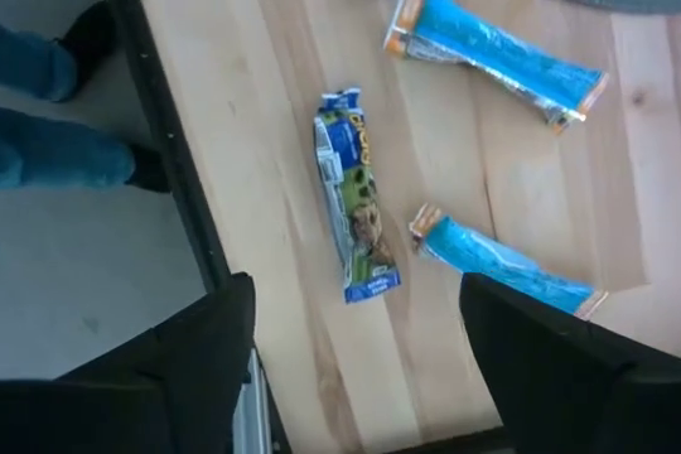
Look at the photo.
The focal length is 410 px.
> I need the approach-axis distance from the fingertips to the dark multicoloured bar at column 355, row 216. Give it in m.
0.139 metres along the approach axis.
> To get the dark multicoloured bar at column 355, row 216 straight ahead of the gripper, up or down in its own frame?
It's down in the gripper's frame.
